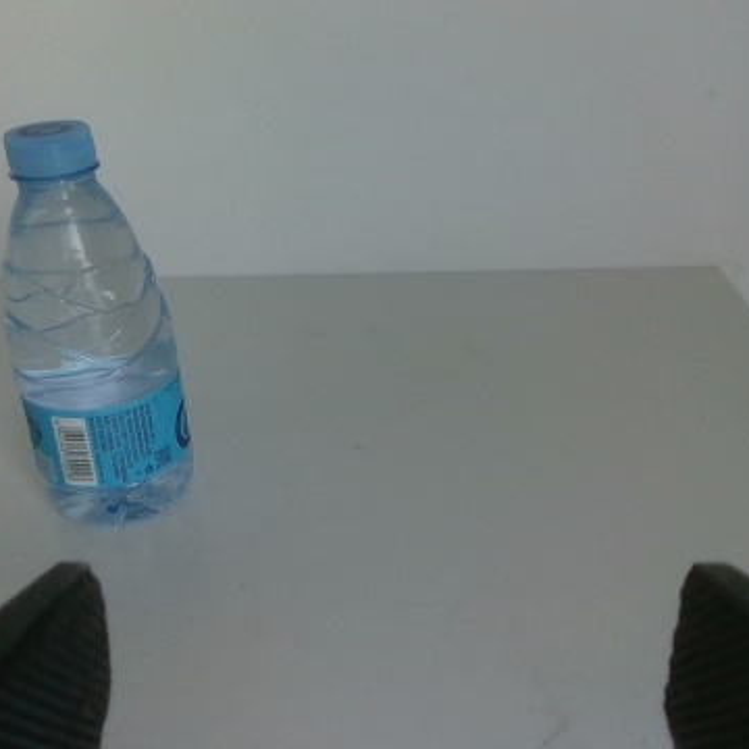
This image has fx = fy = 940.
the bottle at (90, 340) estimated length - 16.7 centimetres.
